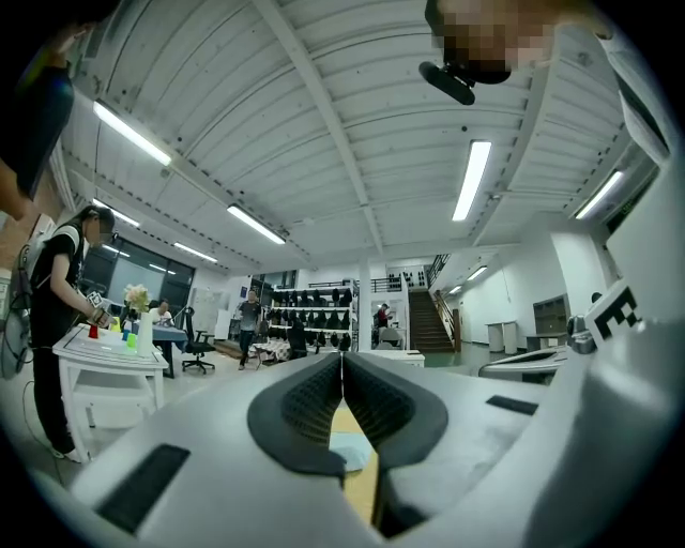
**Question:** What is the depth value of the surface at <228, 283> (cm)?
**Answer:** roughly 471.1 centimeters

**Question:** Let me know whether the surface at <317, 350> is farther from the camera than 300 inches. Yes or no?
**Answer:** no

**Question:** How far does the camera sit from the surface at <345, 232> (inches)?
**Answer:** roughly 125.1 inches

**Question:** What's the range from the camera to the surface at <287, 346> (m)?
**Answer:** roughly 2.694 meters

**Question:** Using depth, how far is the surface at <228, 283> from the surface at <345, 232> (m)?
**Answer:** roughly 4.231 meters

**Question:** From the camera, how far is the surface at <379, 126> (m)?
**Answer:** roughly 1.251 meters

